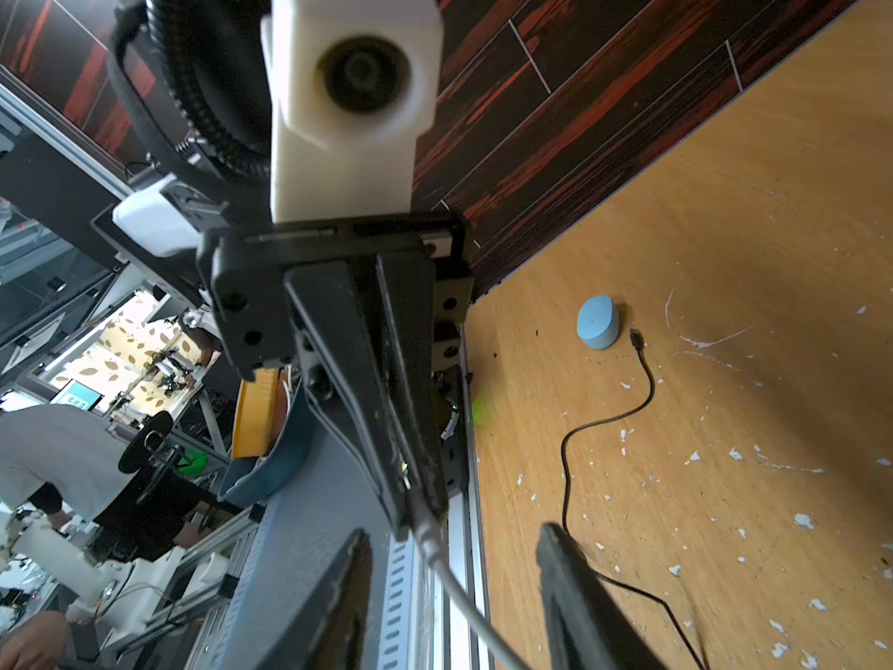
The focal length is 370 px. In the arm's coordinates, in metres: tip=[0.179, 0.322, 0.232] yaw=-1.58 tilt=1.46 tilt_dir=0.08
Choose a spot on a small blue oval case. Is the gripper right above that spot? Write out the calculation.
Small blue oval case: at (600, 319)
Going straight down, the gripper lands at: (447, 545)
Offset right in the picture ≈ 0.049 m
Offset up in the picture ≈ 0.288 m
Picture right, in the arm's axes = (cos(yaw), sin(yaw)) = (cos(-1.58), sin(-1.58)) = (-0.009, -1.000)
Picture up, in the arm's axes = (-sin(yaw), cos(yaw)) = (1.000, -0.009)
Move = offset right · picture right + offset up · picture up = 0.049 · (-0.009, -1.000) + 0.288 · (1.000, -0.009) = (0.288, -0.052) m
Target = tip + move = (0.179, 0.322) + (0.288, -0.052) = (0.467, 0.270) m
Distance to move = √(0.288² + (-0.052)²) = 0.293 m
Lined up (within 0.02 m)? 0.293 ≥ 0.02, so no
